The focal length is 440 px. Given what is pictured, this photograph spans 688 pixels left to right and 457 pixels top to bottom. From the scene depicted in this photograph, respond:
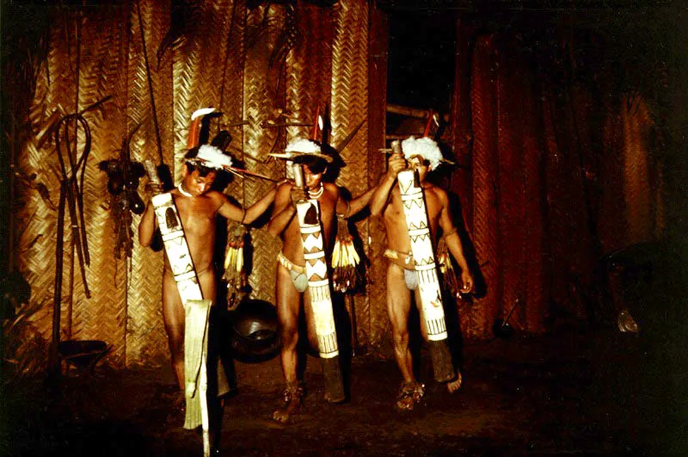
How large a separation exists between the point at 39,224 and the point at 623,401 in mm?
6544

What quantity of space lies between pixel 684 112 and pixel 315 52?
16.0 ft

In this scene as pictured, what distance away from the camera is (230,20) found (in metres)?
5.32

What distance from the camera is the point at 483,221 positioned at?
6035 millimetres

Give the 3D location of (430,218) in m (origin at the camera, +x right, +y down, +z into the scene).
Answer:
(0.92, -0.11, 4.64)

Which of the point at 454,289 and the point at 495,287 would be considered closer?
the point at 454,289

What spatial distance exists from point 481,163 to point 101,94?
191 inches

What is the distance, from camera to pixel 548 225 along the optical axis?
634 centimetres

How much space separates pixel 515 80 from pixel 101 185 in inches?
221

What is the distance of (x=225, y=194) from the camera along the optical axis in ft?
17.5

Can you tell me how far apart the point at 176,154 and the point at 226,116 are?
0.75m

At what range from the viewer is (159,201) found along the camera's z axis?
12.9ft

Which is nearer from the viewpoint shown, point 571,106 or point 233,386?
point 233,386

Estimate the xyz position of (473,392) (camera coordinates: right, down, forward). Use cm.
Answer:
(140, 178, 473)

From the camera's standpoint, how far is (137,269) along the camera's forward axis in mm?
5188

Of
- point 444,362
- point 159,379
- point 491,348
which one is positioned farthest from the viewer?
point 491,348

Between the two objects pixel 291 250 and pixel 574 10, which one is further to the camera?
pixel 574 10

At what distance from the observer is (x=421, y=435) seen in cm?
391

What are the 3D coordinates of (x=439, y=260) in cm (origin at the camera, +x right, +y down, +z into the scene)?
(107, 36, 490)

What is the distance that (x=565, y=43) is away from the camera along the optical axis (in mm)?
6469

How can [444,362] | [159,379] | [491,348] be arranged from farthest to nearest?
[491,348], [159,379], [444,362]

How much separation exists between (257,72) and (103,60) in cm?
175

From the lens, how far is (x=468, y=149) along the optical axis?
19.9 feet
